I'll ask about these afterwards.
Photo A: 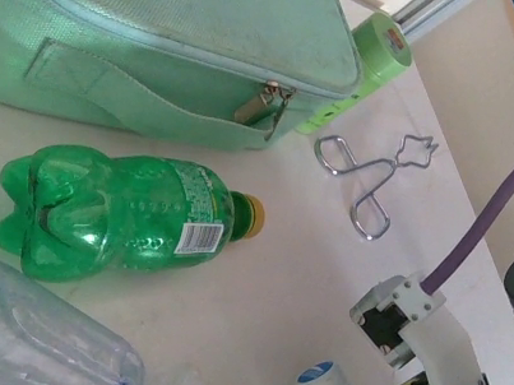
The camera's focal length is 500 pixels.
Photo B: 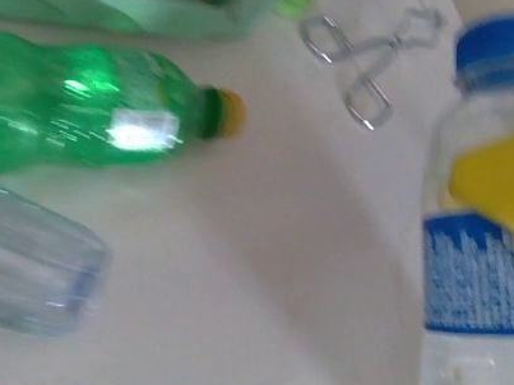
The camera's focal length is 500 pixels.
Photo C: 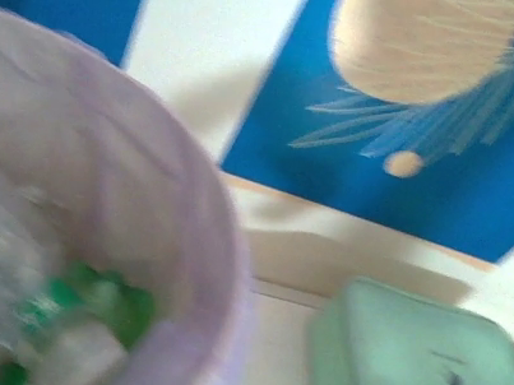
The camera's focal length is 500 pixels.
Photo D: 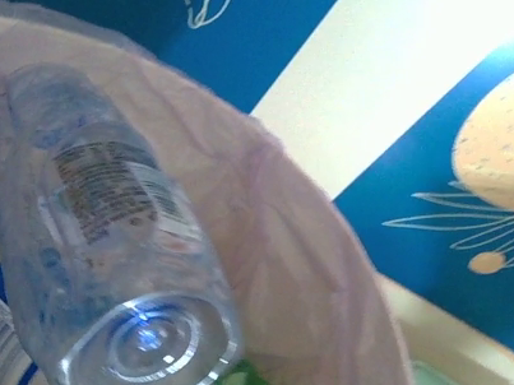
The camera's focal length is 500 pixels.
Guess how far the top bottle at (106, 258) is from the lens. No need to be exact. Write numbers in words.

One hundred four millimetres

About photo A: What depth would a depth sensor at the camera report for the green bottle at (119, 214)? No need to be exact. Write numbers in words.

Two hundred twenty-three millimetres

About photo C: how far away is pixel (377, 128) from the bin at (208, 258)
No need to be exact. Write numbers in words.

Three hundred forty-seven millimetres

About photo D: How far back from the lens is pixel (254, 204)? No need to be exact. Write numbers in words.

Two hundred eighty millimetres

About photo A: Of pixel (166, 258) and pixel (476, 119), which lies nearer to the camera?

Pixel (166, 258)

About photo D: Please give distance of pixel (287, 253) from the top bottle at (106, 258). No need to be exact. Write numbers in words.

One hundred seventy-five millimetres

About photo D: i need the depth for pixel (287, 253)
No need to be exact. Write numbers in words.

Two hundred seventy-one millimetres

